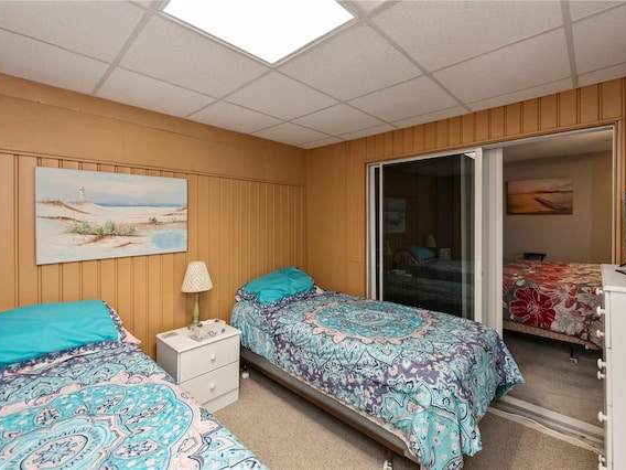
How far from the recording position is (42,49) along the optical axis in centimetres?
177

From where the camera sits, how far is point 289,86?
87.1 inches

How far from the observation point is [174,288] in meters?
2.88

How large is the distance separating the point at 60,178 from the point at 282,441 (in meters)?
2.46

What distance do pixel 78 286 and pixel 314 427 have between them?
207 centimetres

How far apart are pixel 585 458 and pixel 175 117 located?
405 cm

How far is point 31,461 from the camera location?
1.12 meters

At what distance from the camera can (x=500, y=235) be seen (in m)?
2.84

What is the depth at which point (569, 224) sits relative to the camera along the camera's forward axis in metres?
5.05

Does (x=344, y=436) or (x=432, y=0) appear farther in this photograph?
(x=344, y=436)

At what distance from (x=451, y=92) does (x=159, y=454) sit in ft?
8.95

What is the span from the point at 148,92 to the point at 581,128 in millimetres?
3227

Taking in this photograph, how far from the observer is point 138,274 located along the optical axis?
8.73 feet

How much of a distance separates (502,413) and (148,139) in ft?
12.2

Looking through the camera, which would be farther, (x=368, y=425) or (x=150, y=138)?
(x=150, y=138)

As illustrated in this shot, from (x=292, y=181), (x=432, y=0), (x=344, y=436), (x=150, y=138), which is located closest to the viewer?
(x=432, y=0)

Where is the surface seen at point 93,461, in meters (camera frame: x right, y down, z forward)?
(-0.78, 0.80, 1.11)

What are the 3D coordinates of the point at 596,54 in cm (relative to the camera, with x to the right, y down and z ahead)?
(167, -106, 174)

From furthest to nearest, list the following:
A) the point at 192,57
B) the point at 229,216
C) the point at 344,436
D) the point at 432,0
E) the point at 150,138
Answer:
the point at 229,216
the point at 150,138
the point at 344,436
the point at 192,57
the point at 432,0

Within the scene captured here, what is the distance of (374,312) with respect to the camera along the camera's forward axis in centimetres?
274

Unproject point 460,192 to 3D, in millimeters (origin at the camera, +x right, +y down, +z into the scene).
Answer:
(1434, -413, 2917)

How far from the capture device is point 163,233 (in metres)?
2.78

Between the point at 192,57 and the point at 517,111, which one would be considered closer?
the point at 192,57
